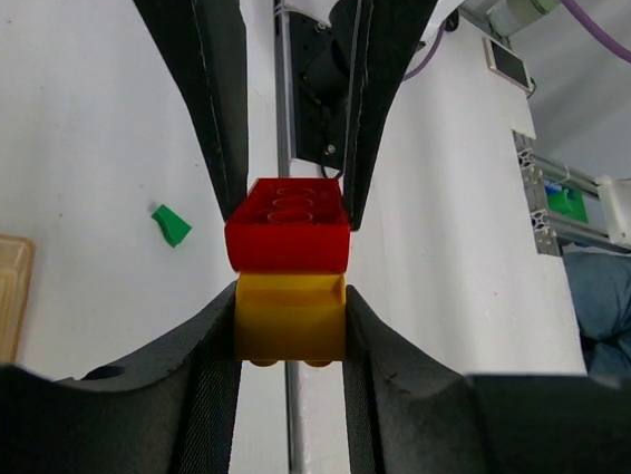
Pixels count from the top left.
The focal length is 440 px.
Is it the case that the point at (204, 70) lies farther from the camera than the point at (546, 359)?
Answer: Nope.
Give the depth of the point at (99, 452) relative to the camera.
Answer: Approximately 5.2 centimetres.
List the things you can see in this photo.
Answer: Two black grippers, a red brick and a yellow brick, a small green piece, a white table, the edge of a tan tray, metal rails, a purple cable and a white device with a dark screen are in view.
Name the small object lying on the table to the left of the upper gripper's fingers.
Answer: A small green block
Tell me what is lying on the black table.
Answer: The table is white; a small green piece lies on it.
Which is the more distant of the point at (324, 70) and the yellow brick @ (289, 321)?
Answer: The point at (324, 70).
